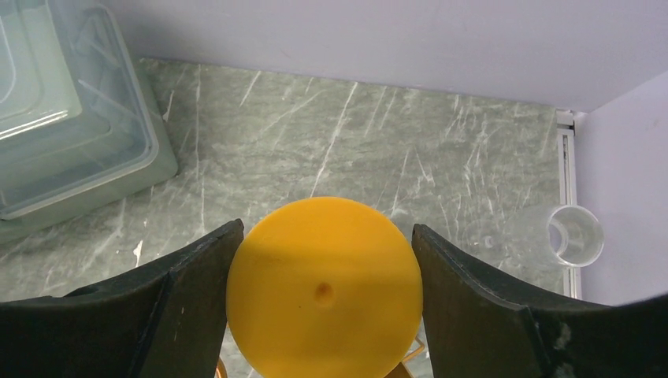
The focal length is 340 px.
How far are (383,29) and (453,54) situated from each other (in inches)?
4.13

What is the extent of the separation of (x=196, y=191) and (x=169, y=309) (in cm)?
42.9

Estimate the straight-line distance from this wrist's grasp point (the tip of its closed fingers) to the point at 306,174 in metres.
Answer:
0.353

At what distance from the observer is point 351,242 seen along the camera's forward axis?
0.437ft

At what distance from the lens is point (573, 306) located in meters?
0.062

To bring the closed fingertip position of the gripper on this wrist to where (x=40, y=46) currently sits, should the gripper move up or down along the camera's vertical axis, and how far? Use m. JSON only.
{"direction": "up", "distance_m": 0.140}

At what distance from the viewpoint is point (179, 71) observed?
20.34 inches

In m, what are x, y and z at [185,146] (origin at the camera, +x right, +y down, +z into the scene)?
(-0.224, -0.060, 0.493)

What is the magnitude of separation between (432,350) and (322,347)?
0.041m

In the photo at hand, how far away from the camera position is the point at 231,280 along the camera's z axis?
0.415 ft

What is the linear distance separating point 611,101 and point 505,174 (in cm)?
19.6

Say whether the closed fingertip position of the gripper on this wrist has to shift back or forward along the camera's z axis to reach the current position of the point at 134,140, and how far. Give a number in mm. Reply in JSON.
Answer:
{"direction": "forward", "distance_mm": 216}

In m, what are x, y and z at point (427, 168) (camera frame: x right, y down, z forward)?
(0.131, -0.028, 0.512)

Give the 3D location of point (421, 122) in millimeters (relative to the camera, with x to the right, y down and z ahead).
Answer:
(125, -100, 526)

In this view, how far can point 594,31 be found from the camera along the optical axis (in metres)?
0.385

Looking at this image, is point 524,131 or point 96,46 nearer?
point 96,46

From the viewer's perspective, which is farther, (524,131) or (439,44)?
(524,131)

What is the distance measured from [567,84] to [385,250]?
1.657 feet

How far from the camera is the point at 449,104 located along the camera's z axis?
536 mm

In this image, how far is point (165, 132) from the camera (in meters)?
0.469

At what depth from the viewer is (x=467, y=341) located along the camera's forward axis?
3.35 inches

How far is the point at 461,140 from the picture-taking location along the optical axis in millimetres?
525

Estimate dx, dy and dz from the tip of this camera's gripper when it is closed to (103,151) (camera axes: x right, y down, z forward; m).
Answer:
(-0.241, -0.056, 0.204)

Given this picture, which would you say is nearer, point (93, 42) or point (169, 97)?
point (93, 42)

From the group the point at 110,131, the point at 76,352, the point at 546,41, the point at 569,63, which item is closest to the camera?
the point at 76,352

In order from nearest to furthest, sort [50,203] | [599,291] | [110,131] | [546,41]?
[110,131], [50,203], [546,41], [599,291]

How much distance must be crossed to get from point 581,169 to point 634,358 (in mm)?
631
